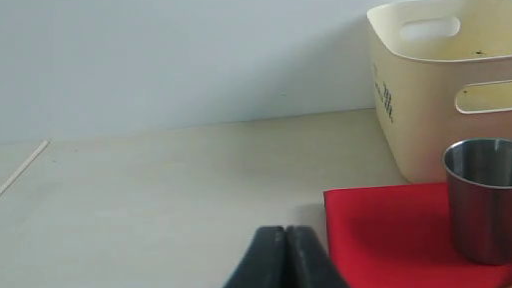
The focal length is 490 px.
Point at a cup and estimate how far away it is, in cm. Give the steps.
Pixel: (496, 175)
Opposite edges: (496, 138), (496, 264)
Size in the image = 264 − 138 = 126 px
Real size ≈ 9.7 cm
Distance from the camera = focal length × real size ÷ size in the image = 490 × 9.7 ÷ 126 = 37.7 cm
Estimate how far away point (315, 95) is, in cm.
67.4
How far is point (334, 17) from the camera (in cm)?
62.3
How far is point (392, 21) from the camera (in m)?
0.622
